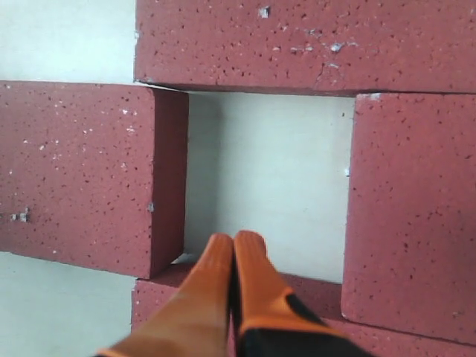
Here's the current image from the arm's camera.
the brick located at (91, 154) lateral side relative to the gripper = left
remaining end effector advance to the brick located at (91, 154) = 12 cm
